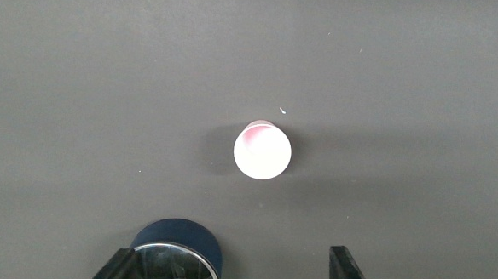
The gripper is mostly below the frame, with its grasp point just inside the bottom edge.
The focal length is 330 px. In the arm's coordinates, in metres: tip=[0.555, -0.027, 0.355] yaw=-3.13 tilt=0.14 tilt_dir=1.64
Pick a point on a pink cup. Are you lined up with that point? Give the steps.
Pink cup: at (263, 150)
Where the gripper would land: (245, 142)
Offset right in the picture ≈ 0.024 m
Offset up in the picture ≈ -0.020 m
Picture right, in the arm's axes = (cos(yaw), sin(yaw)) = (cos(-3.13), sin(-3.13)) = (-1.000, -0.012)
Picture up, in the arm's axes = (-sin(yaw), cos(yaw)) = (0.012, -1.000)
Move = offset right · picture right + offset up · picture up = 0.024 · (-1.000, -0.012) + (-0.020) · (0.012, -1.000) = (-0.024, 0.020) m
Target = tip + move = (0.555, -0.027) + (-0.024, 0.020) = (0.531, -0.007) m
Length of the move = √((-0.024)² + 0.020²) = 0.031 m
Lined up (within 0.02 m)? 0.031 ≥ 0.02, so no
